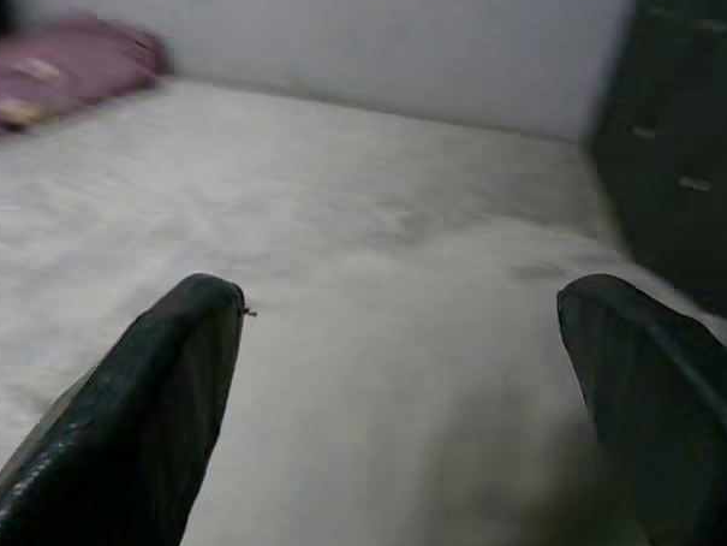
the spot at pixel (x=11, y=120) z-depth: 41.5 inches
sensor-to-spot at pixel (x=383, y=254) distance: 19.3 inches
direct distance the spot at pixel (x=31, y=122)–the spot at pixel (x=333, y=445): 45.4 inches
